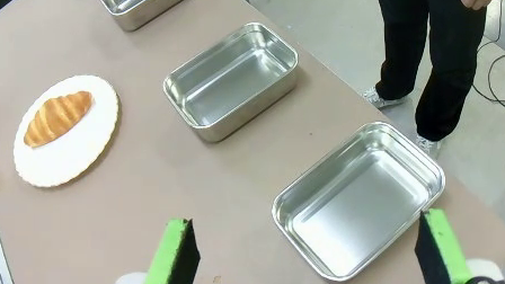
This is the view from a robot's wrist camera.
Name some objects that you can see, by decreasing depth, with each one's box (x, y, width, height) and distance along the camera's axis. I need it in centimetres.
rectangular metal tray: [163, 23, 135, 119]; 62.8 cm
croissant bread: [24, 91, 68, 57]; 61.4 cm
white plate: [14, 76, 104, 111]; 58.9 cm
rectangular metal tray: [273, 123, 172, 159]; 49.1 cm

